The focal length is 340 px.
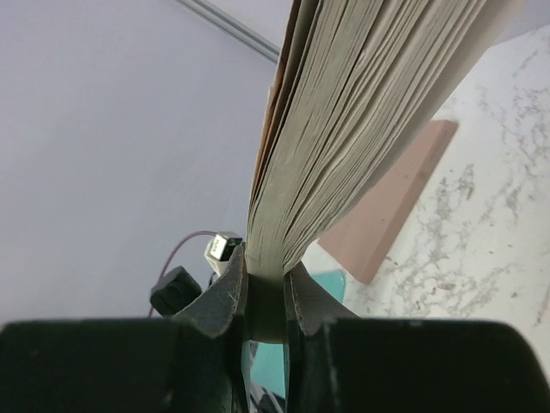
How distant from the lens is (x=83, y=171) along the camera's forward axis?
0.765 meters

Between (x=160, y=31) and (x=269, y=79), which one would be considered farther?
(x=269, y=79)

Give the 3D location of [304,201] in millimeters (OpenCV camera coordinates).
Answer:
(9, -2, 97)

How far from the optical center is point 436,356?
3.2 centimetres

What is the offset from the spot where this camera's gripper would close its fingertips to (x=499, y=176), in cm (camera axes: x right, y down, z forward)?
(30.1, -6.1, 29.1)

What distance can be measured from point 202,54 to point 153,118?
7.76 inches

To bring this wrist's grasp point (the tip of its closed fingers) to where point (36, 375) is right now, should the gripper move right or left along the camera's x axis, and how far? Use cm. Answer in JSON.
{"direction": "left", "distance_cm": 2.0}

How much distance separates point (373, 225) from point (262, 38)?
1.804 ft

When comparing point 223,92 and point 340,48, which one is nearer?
point 340,48

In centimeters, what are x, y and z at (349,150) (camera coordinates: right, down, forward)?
(2.0, -1.5, 8.7)

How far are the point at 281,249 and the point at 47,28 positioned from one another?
0.879 m

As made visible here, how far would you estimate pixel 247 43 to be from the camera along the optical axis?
83.7 centimetres

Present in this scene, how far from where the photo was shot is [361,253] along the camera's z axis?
609mm

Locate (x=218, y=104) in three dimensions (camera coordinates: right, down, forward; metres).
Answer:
(-0.137, -0.257, 0.840)

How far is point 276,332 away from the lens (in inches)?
4.54

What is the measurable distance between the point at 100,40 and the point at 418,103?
0.867 metres

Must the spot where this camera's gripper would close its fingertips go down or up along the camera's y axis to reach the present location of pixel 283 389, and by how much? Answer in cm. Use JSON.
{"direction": "down", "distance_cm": 34.5}

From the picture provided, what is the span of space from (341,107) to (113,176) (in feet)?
2.646

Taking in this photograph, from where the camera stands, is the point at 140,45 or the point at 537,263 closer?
the point at 537,263

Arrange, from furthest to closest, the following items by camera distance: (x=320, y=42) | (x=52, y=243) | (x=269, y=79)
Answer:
(x=269, y=79) → (x=52, y=243) → (x=320, y=42)

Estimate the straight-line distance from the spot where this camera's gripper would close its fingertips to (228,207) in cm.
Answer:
73.3

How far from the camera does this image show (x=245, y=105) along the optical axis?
0.861m

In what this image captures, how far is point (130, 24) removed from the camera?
0.763 m

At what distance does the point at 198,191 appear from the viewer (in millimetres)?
847

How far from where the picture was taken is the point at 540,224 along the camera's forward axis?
37.1 centimetres

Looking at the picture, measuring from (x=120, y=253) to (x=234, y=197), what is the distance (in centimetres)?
30.7

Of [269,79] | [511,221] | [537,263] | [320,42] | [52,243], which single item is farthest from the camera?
[269,79]
